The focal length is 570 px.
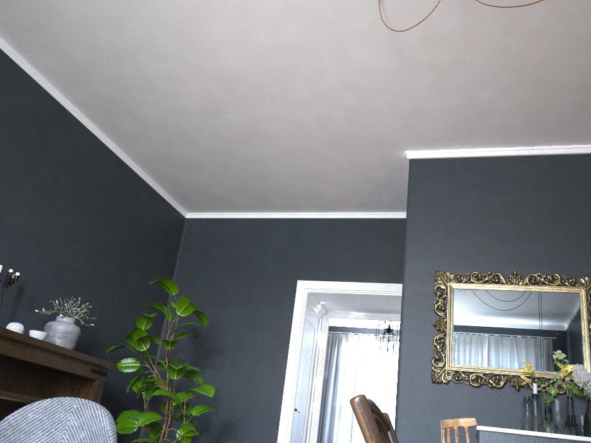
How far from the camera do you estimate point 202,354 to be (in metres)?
5.49

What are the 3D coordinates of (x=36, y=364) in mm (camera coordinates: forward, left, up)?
(3998, 1829, -1013)

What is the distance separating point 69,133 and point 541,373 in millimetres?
3762

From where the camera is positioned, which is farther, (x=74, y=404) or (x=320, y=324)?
(x=320, y=324)

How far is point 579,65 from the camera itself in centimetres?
332

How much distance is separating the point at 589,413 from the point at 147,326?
10.5 feet

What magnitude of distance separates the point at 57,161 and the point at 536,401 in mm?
3666

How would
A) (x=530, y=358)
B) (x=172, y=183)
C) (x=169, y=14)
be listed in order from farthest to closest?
(x=172, y=183)
(x=530, y=358)
(x=169, y=14)

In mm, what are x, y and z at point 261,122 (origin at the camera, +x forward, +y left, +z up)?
(4320, 260, 745)

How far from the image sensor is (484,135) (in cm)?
410

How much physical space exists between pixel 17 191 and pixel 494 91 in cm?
324

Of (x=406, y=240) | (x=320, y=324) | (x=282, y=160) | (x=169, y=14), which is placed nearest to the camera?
(x=169, y=14)

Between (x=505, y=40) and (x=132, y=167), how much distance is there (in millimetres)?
3368

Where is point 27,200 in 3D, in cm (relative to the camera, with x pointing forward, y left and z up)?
(399, 188, 15)

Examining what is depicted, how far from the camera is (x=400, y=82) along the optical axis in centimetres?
367

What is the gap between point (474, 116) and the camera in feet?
12.8

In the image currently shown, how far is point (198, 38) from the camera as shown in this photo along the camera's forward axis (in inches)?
138

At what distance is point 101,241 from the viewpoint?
4787 millimetres

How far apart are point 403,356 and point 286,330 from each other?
5.63ft

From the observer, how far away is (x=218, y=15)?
331 cm

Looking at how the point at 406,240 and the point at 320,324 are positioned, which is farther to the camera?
the point at 320,324

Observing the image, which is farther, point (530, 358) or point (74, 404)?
point (530, 358)

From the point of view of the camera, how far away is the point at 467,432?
1.47 metres
